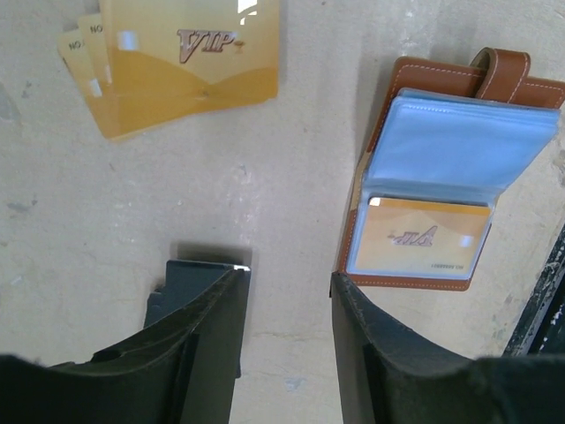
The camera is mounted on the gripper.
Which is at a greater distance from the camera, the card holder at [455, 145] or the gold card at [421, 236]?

gold card

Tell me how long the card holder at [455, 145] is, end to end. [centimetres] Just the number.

16.2

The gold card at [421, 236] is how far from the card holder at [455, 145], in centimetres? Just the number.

6.8

